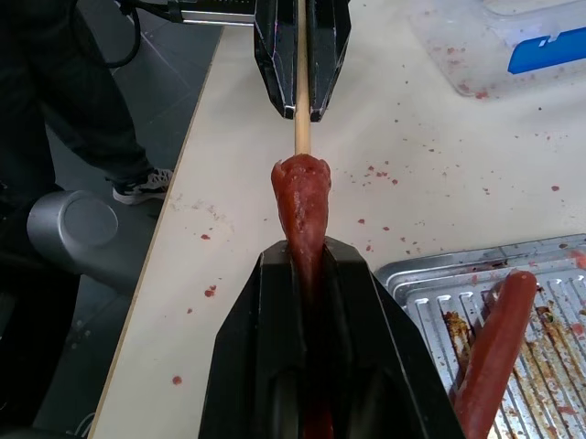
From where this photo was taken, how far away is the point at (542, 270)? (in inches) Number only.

7.8

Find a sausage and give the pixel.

(300, 206)

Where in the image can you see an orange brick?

Not visible.

